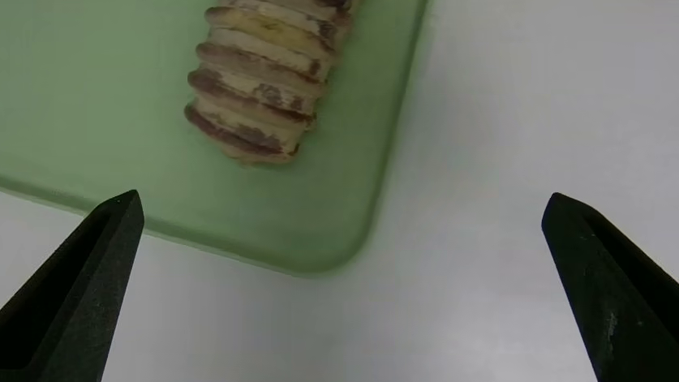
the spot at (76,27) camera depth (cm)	29
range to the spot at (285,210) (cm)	28
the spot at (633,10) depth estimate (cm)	25
